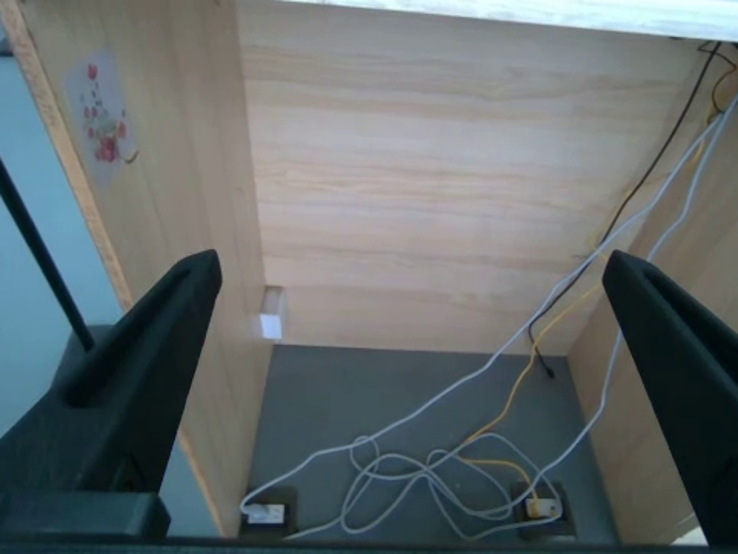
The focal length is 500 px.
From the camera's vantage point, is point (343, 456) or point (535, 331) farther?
point (535, 331)

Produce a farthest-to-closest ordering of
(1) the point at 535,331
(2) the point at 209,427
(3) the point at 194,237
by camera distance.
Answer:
(1) the point at 535,331 → (2) the point at 209,427 → (3) the point at 194,237

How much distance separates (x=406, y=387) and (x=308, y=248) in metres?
0.40

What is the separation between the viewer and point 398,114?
847 millimetres

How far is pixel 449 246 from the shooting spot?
1.04m

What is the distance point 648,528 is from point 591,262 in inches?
19.94

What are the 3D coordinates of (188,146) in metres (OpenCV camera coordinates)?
(-0.194, -0.138, 0.569)

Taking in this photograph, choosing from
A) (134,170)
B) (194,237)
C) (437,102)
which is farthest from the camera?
(437,102)

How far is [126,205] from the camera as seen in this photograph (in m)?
0.43

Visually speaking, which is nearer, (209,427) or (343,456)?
(209,427)

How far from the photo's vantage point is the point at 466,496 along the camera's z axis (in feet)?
3.45

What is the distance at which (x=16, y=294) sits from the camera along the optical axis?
1.21m

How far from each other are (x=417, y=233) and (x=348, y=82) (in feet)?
1.06

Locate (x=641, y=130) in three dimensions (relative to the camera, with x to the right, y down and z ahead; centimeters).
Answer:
(45.1, -24.2, 86.3)

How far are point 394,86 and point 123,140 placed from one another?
498mm

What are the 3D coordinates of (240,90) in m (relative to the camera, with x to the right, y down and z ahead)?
(-0.193, -0.279, 0.797)

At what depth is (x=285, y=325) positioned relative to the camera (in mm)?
1139

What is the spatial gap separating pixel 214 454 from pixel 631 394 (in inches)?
30.77

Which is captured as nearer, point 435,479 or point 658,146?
point 658,146

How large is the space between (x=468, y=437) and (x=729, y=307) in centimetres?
56.8

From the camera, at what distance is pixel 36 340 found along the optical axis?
45.45 inches

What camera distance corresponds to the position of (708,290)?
32.65 inches

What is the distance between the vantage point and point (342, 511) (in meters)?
1.02
